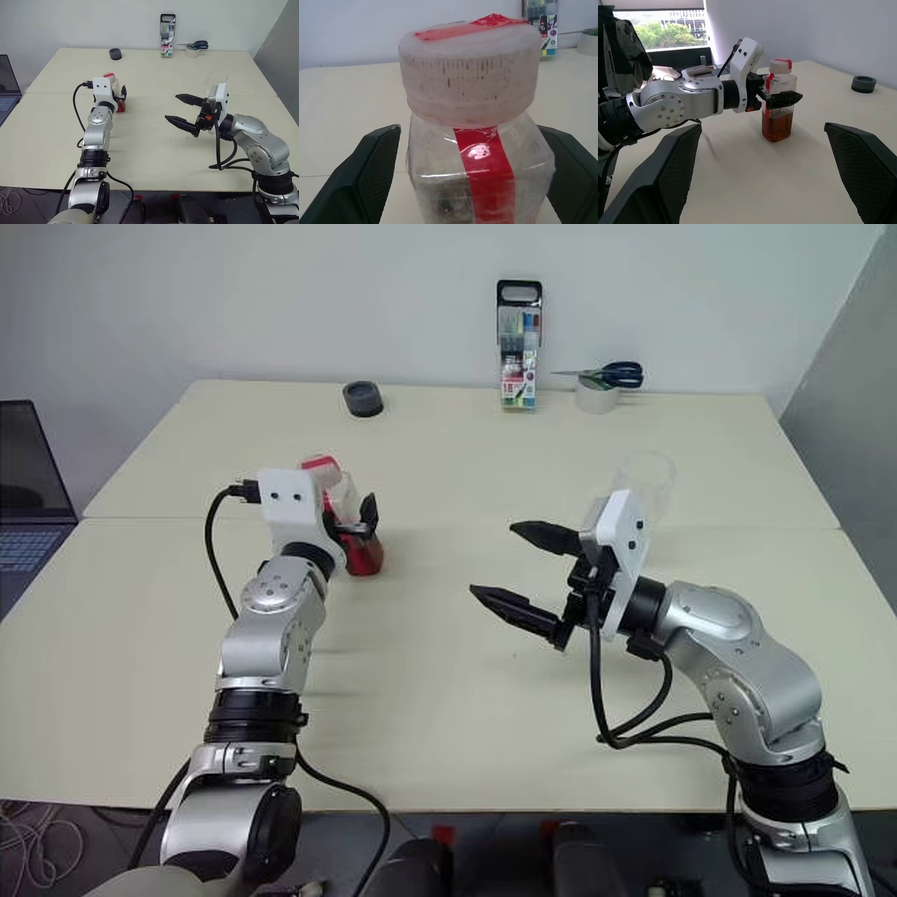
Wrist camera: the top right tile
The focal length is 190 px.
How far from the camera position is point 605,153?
251 mm

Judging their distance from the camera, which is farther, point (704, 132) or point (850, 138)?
point (704, 132)

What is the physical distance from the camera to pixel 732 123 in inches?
17.32

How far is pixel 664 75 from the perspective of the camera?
5.149ft

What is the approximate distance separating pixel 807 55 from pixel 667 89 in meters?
0.847

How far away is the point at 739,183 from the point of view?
0.290 metres

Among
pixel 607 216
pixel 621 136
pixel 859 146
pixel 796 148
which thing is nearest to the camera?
pixel 607 216

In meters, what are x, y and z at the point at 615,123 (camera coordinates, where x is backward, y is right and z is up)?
(-0.233, -0.164, -0.015)

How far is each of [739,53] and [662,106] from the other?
13.6cm

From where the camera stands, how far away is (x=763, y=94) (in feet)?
0.977

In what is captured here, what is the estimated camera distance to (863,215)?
0.230 ft

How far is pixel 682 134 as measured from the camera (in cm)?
8.0

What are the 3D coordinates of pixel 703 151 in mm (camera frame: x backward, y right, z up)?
(-355, -78, -77)

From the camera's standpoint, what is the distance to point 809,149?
35.6 cm

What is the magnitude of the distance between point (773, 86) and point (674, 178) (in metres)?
0.257

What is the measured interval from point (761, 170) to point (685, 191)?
0.822 feet

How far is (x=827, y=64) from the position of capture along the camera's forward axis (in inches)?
32.72

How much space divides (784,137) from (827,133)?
0.926ft

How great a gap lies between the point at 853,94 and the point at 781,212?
47.4 centimetres

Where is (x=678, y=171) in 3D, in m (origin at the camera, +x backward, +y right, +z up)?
(-0.071, -0.025, -0.023)

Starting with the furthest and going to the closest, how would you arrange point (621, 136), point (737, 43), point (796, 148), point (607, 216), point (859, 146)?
point (796, 148), point (737, 43), point (621, 136), point (859, 146), point (607, 216)

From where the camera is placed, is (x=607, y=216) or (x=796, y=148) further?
(x=796, y=148)

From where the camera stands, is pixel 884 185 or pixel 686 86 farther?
pixel 686 86
